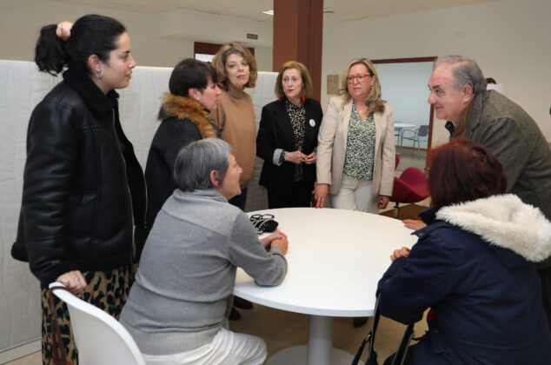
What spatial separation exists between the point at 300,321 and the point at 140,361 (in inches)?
73.9

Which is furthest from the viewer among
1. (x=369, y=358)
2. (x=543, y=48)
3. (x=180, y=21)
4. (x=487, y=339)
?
(x=180, y=21)

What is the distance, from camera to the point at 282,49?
4.08 meters

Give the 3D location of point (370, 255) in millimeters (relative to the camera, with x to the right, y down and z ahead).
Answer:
(436, 336, 1894)

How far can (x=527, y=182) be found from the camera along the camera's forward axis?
6.11 ft

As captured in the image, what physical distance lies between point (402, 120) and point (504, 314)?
10.8 m

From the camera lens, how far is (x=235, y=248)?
1.44 m

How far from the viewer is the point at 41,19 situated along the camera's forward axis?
8.53 m

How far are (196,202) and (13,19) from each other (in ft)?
29.2

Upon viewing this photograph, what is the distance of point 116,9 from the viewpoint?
9.35 metres

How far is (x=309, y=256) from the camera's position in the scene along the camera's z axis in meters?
1.87

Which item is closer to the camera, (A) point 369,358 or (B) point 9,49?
(A) point 369,358

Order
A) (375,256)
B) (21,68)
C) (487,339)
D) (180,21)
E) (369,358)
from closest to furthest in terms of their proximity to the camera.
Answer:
(487,339), (369,358), (375,256), (21,68), (180,21)

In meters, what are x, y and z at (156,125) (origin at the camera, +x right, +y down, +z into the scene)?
(-0.83, -0.39, 2.87)

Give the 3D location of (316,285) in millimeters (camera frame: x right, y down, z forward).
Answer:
(161, 401, 1608)

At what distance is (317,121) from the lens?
3.10m

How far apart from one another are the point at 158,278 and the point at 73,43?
2.92 ft

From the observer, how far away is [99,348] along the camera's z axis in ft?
3.93

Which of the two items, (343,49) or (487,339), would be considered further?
(343,49)

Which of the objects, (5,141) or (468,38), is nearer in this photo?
(5,141)

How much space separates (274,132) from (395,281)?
6.16 ft

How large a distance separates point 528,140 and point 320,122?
155 centimetres

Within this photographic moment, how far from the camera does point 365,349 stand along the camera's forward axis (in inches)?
107
